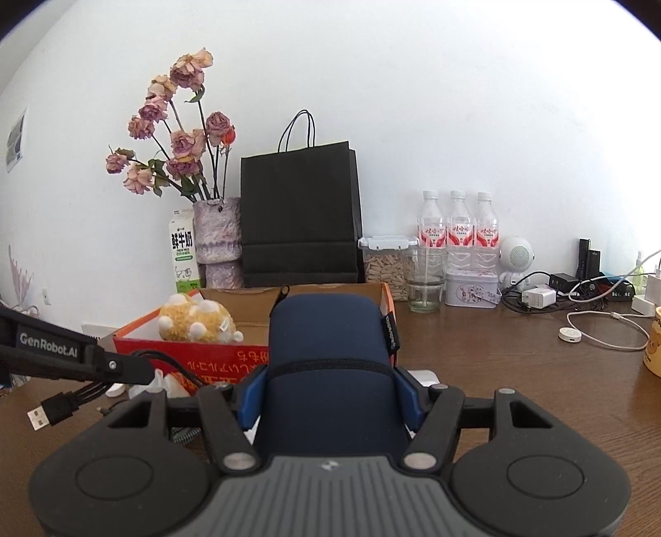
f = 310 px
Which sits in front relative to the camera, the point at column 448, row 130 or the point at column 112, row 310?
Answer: point at column 448, row 130
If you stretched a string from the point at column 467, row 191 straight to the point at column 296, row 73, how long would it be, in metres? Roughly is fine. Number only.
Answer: 0.51
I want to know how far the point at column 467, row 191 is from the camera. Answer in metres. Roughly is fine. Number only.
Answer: 0.61
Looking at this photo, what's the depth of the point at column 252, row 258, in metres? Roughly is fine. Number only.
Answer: 0.65
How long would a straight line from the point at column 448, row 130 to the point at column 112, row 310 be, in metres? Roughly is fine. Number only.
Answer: 1.24
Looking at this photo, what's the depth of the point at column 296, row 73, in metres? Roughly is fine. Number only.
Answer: 0.61
